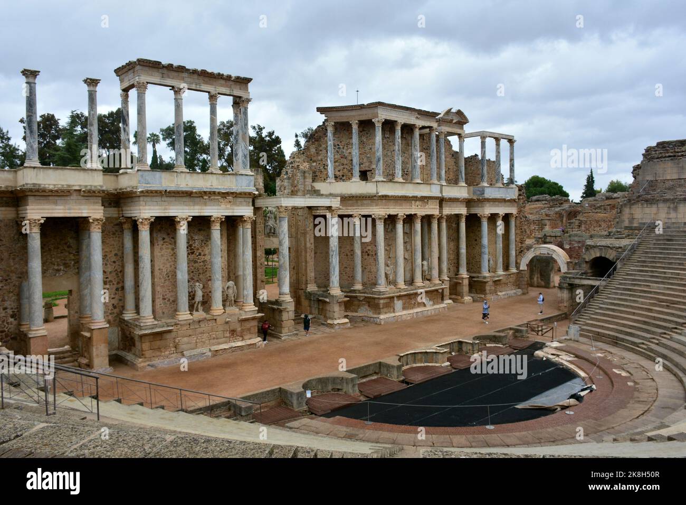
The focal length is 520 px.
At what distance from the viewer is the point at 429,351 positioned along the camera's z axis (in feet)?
62.5

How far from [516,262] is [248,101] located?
22009 mm

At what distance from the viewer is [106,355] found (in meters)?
17.7

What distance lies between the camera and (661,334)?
64.4 feet

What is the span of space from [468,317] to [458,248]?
7.45 meters

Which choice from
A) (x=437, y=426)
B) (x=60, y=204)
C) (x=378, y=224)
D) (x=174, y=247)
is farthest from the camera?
(x=378, y=224)

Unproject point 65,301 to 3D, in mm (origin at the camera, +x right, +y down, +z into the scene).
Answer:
(-17762, 3127, 33375)

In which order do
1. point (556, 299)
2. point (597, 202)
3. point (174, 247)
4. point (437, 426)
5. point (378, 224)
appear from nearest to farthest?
1. point (437, 426)
2. point (174, 247)
3. point (378, 224)
4. point (556, 299)
5. point (597, 202)

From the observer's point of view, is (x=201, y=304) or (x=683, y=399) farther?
(x=201, y=304)

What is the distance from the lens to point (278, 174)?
5112 centimetres

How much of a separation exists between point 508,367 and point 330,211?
11.1 metres

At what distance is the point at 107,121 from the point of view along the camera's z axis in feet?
147

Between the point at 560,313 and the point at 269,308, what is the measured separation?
1461 centimetres

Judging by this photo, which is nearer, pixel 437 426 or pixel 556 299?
pixel 437 426

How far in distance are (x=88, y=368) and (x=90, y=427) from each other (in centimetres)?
999

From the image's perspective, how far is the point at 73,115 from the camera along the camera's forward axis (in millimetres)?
41750

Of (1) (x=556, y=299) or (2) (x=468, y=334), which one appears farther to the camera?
(1) (x=556, y=299)

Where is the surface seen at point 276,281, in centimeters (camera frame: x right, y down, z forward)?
(-545, 236, 4284)

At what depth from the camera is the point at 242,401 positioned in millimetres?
14203

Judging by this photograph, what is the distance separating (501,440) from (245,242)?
1309 cm

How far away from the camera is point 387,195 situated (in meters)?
26.4

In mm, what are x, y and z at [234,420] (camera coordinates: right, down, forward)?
(-2768, 4269, 13234)

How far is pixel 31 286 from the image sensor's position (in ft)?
54.4
